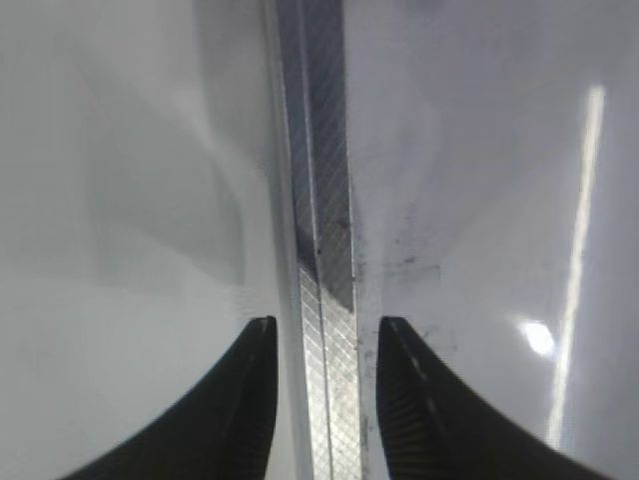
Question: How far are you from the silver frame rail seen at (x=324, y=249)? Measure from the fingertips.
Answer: It measures 0.027 m.

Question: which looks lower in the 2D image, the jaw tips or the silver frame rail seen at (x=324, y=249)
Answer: In the 2D image, the jaw tips appear lower than the silver frame rail seen at (x=324, y=249).

